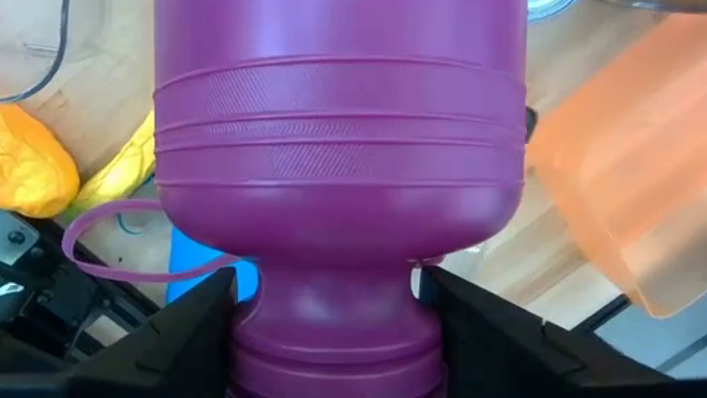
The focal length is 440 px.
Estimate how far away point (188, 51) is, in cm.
7.9
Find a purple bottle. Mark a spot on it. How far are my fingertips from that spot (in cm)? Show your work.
Where the fingertips would meet: pixel (334, 283), depth ~ 11.0 cm
Purple bottle: pixel (342, 90), depth ~ 6.9 cm
Ahead = object depth - fingertip depth = 6.9 - 11.0 = -4.1 cm
Right of the fingertips ~ -0.2 cm
Down from the fingertips ~ -3.8 cm
Straight-line distance = sqrt(ahead**2 + right**2 + down**2) = sqrt((-4.1)**2 + (-0.2)**2 + (-3.8)**2) = 5.6 cm
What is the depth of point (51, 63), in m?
0.259
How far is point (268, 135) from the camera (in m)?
0.072
